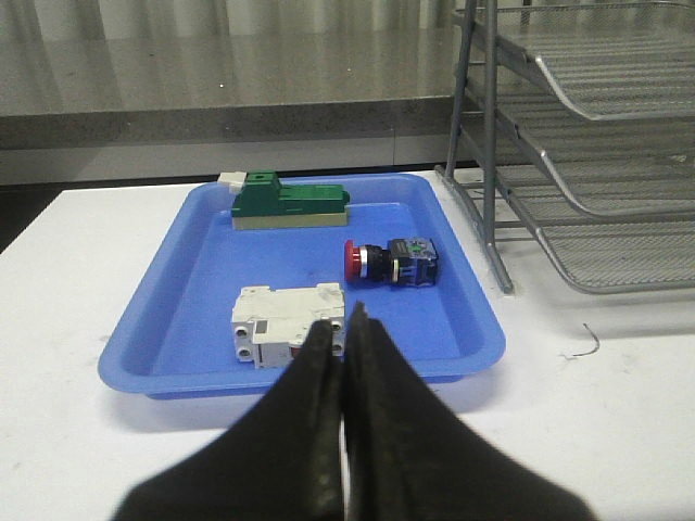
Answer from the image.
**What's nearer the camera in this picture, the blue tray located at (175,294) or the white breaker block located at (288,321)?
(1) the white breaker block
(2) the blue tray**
1

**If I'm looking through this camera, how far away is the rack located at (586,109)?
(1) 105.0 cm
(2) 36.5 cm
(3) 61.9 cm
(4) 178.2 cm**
2

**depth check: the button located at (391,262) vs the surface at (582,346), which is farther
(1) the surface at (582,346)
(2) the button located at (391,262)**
2

